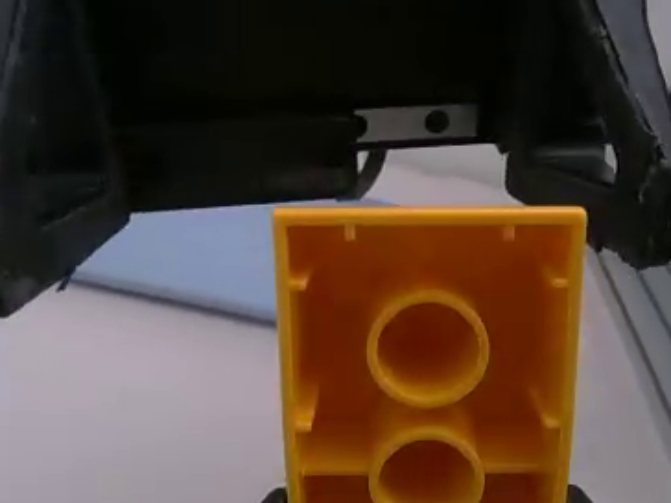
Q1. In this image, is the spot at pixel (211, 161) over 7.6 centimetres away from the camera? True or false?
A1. true

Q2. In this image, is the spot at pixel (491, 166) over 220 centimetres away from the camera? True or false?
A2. false

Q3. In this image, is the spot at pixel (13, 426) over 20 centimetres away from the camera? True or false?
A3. true

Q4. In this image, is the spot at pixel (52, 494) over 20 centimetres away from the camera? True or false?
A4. true

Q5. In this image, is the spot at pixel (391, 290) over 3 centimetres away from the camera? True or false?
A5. true

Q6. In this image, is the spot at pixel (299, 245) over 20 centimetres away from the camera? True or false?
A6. false

